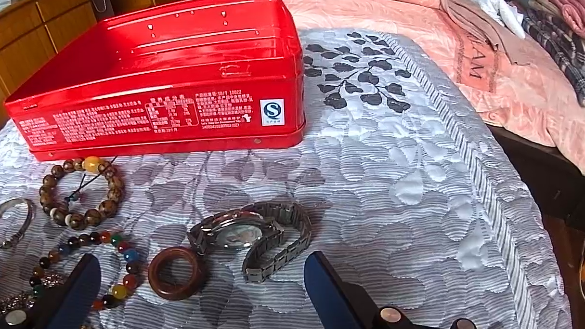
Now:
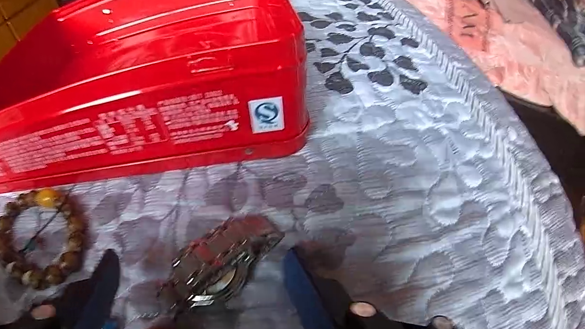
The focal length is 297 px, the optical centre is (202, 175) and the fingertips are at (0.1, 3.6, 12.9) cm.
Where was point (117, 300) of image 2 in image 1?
[143, 237]
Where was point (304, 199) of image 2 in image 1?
[296, 176]
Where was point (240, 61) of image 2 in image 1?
[256, 70]
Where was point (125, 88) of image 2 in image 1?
[172, 81]
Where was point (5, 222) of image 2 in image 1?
[51, 180]
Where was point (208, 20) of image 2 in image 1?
[236, 45]
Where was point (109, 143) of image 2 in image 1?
[153, 123]
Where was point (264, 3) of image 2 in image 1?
[284, 34]
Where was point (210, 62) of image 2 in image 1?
[235, 68]
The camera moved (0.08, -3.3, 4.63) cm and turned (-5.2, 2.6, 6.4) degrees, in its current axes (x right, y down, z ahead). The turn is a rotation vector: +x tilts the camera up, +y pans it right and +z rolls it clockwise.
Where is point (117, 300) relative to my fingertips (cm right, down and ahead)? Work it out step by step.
Match in image 1: (143, 237)
Lens distortion: too large to triangulate
Depth by eye ≈ 12.6 cm
Right of the camera ≈ -4.0 cm
Down from the camera ≈ 5.9 cm
Offset = (right, down, depth) - fingertips = (-4.0, 5.9, 12.6) - (0.1, 3.6, 12.9) = (-4.1, 2.3, -0.3) cm
Would closing now pinch that exact spot? no
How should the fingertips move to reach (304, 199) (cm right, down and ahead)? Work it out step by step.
Match in image 1: (296, 176)
Lens distortion: small
Without the rotation = (296, 176) rotated by (5.2, -2.6, -6.4) degrees = (280, 140)
Parallax in y = 140 - 199 = -59 px
Pixels from centre = 140 - 175 = -35 px
Depth = (focal length * move down - pixels from centre * move ahead) / parallax = (297 * (-3.3) - (-35) * 4.63) / (-59) = (-980.1 - (-162.05)) / (-59) = -818.05 / (-59) = 13.9 cm
Right of the camera ≈ 5.0 cm
Down from the camera ≈ 1.2 cm
Offset = (right, down, depth) - fingertips = (5.0, 1.2, 13.9) - (0.1, 3.6, 12.9) = (4.9, -2.4, 1.0) cm
Would closing now pinch that exact spot? no
